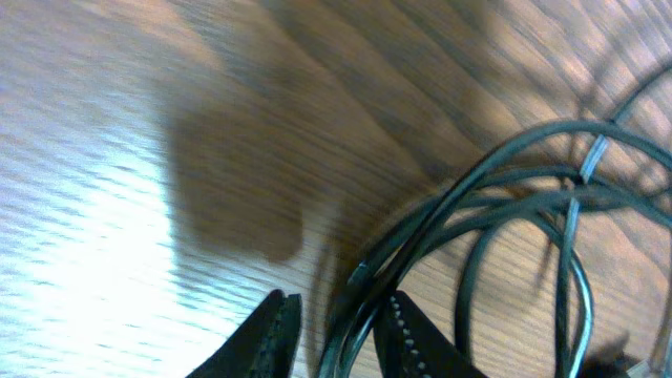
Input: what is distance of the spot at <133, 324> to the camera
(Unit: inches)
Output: 4.0 inches.
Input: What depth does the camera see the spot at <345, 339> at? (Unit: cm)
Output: 11.8 centimetres.
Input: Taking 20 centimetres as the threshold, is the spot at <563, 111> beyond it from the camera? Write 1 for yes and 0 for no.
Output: 0
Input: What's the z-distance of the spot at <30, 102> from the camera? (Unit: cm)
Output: 8.2 centimetres.
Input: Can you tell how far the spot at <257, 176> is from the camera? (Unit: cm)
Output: 10.1 centimetres.
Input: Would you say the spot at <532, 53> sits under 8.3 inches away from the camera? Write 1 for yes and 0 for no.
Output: 1
